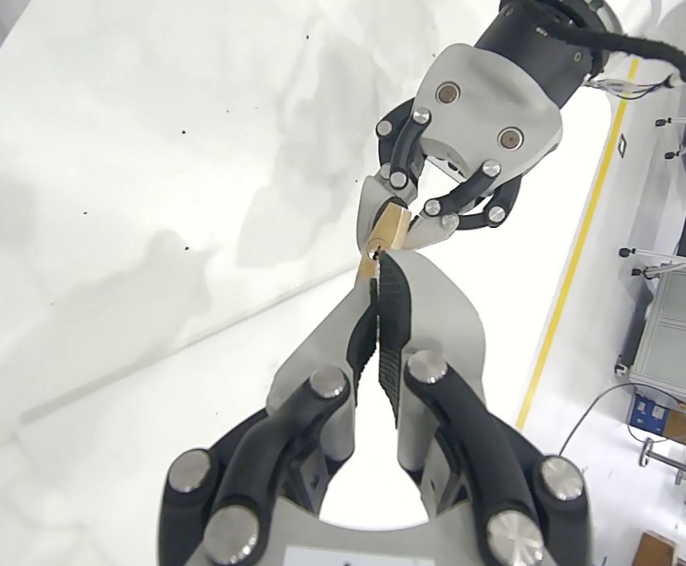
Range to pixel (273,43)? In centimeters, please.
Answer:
The depth is 26.3 cm.
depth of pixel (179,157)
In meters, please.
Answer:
I'd say 0.243 m.
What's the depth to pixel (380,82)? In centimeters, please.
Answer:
About 31.5 cm from the camera.
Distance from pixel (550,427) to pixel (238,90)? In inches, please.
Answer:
About 99.5 in apart.
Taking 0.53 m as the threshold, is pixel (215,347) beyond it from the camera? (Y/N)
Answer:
N.
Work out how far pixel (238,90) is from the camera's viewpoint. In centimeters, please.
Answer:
It's 25.6 cm away.
